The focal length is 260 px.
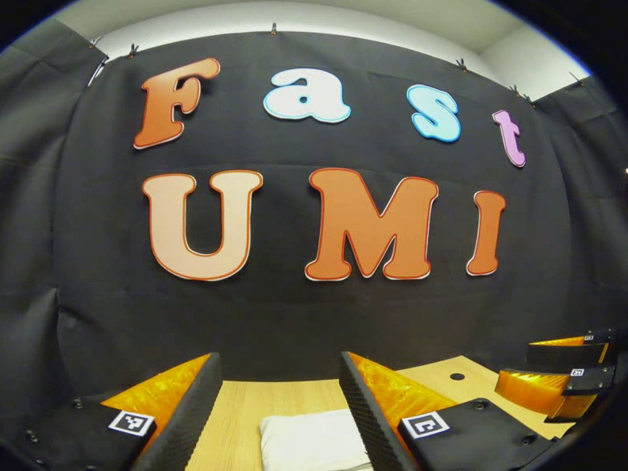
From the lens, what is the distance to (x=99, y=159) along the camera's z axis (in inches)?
19.75

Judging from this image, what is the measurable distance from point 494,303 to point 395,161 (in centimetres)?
66.7

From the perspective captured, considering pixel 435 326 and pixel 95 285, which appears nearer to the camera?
pixel 95 285

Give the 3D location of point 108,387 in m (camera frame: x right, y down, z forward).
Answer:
(-0.589, 0.501, 0.425)

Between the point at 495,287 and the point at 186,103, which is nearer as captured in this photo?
the point at 186,103

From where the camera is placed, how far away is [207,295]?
0.578 m

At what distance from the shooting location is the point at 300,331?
0.623 meters

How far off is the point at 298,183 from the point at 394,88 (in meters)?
0.468

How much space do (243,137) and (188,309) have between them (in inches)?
20.19

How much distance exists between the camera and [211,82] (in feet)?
1.733

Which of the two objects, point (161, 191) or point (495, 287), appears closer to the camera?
point (161, 191)

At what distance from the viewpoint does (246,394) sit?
52.0cm

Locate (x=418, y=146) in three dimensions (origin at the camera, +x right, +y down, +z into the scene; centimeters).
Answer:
(29.8, -28.5, 63.6)

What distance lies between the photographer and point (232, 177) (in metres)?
0.557

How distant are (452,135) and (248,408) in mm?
1020

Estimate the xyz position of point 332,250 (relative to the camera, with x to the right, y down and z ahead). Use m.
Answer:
(0.044, 0.040, 0.598)

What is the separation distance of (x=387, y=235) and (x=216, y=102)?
0.587m

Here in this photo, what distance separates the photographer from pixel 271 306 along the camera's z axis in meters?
0.606

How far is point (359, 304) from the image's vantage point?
64.0 centimetres

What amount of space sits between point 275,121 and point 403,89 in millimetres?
422

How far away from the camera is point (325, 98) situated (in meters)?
0.580
